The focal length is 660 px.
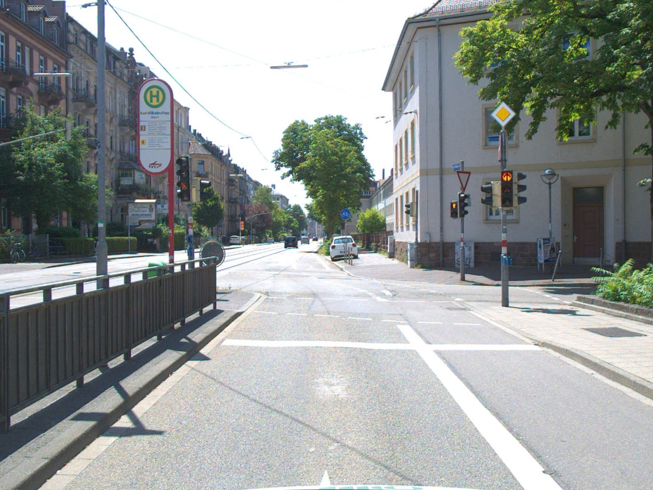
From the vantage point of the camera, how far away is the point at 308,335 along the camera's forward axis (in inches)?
412

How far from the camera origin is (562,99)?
2227 cm

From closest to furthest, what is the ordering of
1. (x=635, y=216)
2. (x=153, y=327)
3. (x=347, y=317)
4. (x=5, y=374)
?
(x=5, y=374) → (x=153, y=327) → (x=347, y=317) → (x=635, y=216)

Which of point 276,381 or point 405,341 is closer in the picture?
point 276,381

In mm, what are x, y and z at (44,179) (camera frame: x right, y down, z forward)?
(-16860, -3758, 39651)

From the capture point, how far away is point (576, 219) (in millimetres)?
27062

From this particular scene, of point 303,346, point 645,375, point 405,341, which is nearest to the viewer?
point 645,375

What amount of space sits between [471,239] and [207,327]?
770 inches

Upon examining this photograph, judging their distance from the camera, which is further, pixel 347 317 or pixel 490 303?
pixel 490 303

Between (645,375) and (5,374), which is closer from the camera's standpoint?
(5,374)

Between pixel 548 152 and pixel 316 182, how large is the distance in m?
32.2

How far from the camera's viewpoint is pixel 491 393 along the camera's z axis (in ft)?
22.0

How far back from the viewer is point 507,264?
90.2 feet

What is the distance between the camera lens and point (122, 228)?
65.2 m

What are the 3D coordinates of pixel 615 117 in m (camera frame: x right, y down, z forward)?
(9.73, -4.09, 22.05)

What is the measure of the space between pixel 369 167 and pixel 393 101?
32.9m

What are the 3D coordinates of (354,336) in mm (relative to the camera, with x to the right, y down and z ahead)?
(448, 1395, 10531)

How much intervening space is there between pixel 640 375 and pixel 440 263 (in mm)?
21477

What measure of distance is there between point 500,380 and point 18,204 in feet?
128

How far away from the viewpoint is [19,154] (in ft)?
132

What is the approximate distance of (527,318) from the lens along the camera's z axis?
12919 millimetres

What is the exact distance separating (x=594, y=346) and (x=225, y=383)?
529cm

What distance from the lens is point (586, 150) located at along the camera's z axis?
25.9m
